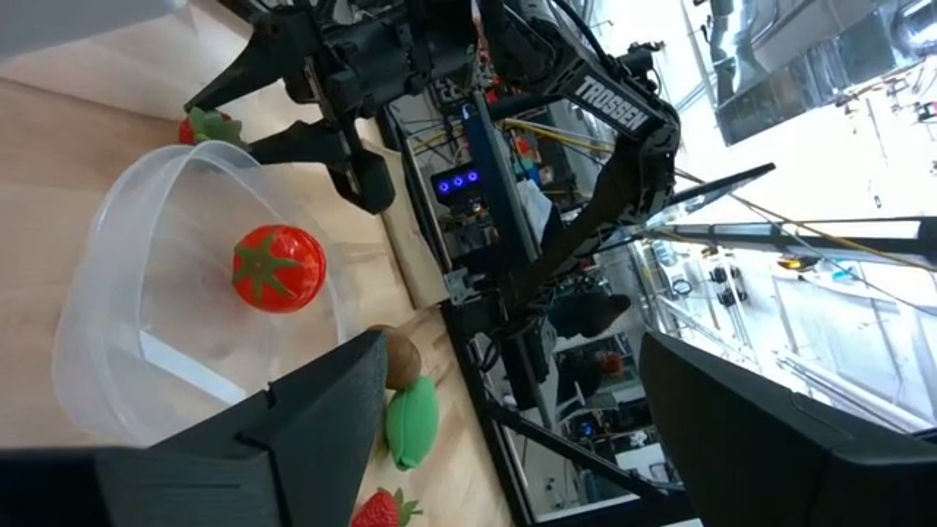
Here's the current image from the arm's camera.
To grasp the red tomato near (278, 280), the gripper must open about 0.049 m.
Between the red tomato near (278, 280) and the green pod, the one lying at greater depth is the green pod.
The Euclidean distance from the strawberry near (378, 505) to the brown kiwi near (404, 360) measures 0.116 m.
